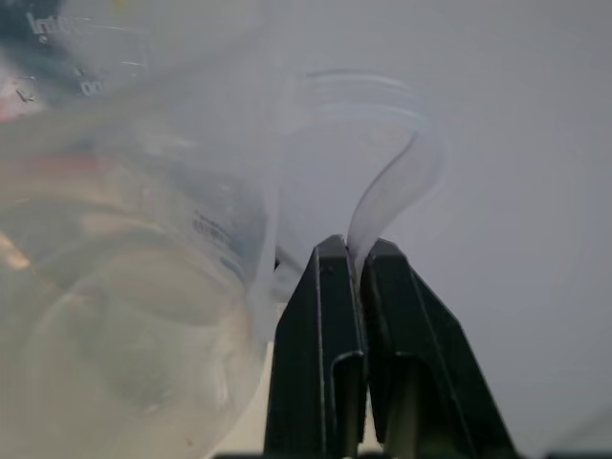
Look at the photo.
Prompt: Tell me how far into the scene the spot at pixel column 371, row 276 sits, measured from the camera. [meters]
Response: About 0.072 m.

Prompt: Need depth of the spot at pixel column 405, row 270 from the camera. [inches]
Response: About 2.9 in.

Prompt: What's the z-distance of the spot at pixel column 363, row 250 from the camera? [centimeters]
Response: About 8.1 cm.

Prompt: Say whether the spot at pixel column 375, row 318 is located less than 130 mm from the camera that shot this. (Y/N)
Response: Y.

